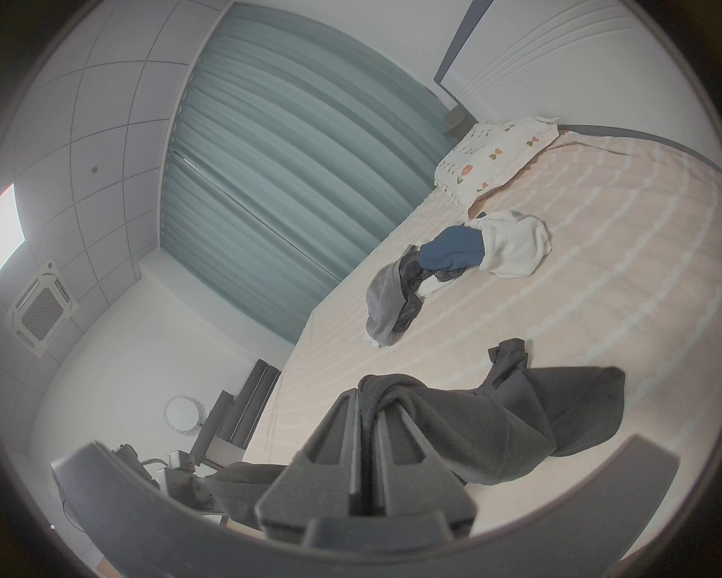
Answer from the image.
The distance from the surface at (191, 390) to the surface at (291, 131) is 10.5 feet.
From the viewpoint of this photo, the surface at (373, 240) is 5.4 feet away.
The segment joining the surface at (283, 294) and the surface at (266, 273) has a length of 1.0 feet.
